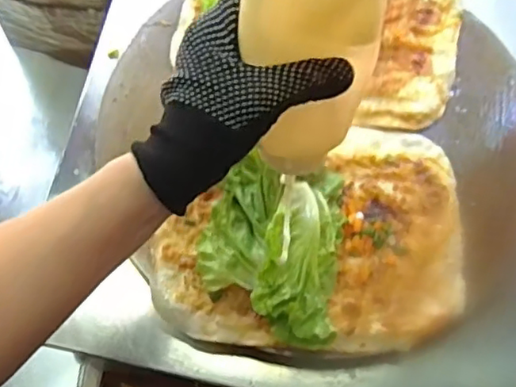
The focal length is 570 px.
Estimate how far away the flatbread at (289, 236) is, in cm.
46.2
